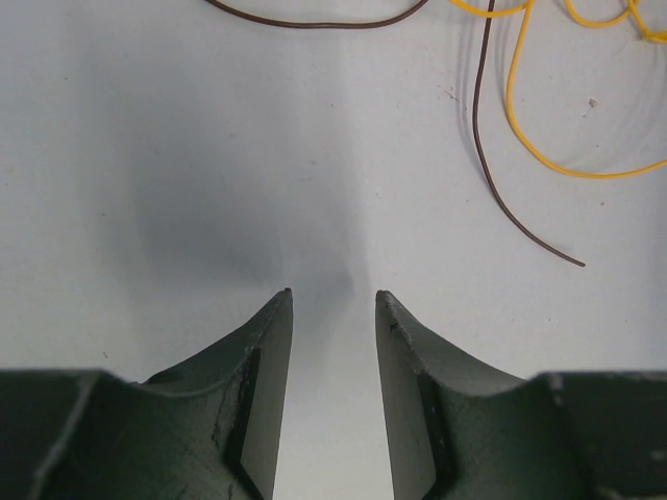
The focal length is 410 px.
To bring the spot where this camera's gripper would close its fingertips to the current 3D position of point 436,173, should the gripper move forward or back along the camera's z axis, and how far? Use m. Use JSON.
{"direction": "forward", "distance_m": 0.019}

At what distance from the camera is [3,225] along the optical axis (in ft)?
0.435

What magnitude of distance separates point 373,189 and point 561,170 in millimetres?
89

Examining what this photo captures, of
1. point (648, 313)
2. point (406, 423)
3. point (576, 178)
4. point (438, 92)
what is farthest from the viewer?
point (648, 313)

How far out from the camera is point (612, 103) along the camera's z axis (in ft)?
0.604

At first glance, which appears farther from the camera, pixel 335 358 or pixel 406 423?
pixel 335 358

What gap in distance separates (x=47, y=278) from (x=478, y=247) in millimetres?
167

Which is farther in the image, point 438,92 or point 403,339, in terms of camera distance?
point 438,92

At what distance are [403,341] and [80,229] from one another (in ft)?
0.380

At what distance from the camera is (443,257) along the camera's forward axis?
0.576ft

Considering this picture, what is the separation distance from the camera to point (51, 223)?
136 mm

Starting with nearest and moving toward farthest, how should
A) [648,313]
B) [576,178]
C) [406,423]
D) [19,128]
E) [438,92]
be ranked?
[406,423] < [19,128] < [438,92] < [576,178] < [648,313]

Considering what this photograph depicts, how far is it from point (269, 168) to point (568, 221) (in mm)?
139

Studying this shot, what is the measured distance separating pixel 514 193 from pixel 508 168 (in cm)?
1.2

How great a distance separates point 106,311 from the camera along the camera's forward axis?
5.71 inches

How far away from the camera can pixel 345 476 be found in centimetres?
18.2

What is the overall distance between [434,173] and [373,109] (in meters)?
0.036

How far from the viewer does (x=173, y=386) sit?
6.7cm

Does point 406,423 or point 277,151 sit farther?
point 277,151

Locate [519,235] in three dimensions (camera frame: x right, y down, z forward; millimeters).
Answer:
(82, -8, 183)

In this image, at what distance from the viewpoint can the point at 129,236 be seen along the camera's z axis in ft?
0.469

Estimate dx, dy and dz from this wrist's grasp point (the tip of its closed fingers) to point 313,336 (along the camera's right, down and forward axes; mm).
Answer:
(-8, 17, 17)

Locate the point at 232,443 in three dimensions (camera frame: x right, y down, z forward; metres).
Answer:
(-0.017, 0.031, 0.066)

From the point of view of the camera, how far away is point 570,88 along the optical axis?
0.582 ft

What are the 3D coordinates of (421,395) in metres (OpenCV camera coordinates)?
(0.015, 0.025, 0.071)

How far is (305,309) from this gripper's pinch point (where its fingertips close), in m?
0.019

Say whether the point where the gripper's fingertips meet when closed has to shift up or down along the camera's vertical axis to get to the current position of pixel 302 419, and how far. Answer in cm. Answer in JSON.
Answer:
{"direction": "down", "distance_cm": 5.3}
